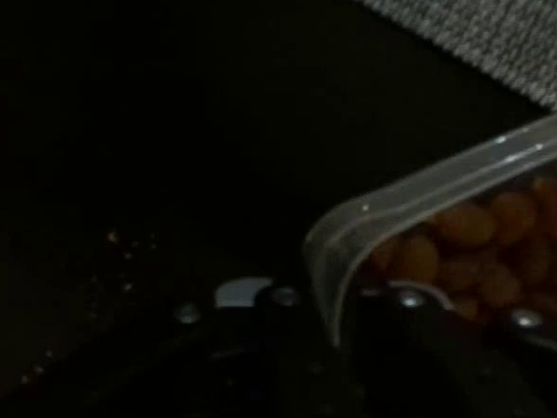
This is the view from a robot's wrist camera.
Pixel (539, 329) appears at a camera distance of 5 inches.
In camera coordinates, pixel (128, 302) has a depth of 7 inches.
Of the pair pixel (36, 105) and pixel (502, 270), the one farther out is pixel (502, 270).
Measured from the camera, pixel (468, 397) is 4 inches away.
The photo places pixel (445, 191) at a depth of 7 inches.
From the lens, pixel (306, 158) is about 7 inches away.
